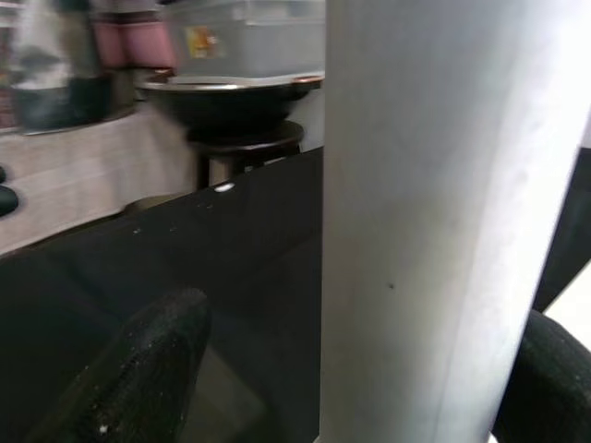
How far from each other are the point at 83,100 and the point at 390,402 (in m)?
1.01

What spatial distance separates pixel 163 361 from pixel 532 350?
69 millimetres

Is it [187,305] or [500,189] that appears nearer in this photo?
[500,189]

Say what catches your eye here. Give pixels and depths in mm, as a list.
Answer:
- leg [435,232]: 55 mm

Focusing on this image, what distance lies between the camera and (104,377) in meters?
0.06

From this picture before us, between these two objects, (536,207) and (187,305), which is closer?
(536,207)

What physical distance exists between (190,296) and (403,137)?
0.199 feet

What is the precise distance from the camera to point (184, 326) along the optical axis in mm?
79

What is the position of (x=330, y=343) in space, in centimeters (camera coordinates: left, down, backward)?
(-0.7, 2.5, -7.3)

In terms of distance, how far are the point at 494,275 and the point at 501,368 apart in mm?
22

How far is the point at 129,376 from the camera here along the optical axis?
64mm

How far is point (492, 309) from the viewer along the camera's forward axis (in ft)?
0.20

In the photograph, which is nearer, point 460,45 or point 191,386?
point 460,45

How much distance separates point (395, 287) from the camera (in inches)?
2.35

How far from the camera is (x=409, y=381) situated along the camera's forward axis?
0.07 metres

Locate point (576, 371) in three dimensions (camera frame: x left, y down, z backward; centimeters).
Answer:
(-4.9, 2.6, -6.4)

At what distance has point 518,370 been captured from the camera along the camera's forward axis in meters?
0.07

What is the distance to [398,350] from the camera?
0.209 ft
